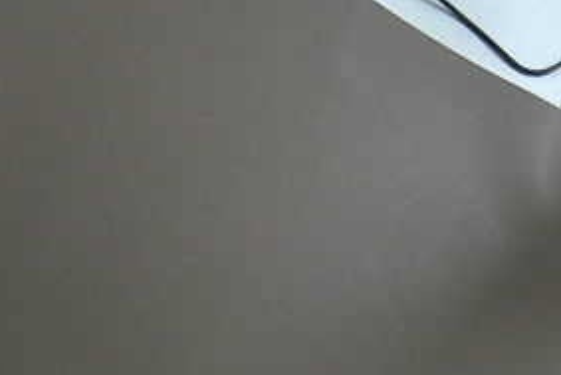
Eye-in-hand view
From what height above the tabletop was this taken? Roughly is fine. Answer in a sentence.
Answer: It's 253mm up.
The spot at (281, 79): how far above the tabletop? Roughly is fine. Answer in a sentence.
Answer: Its height is 0mm.
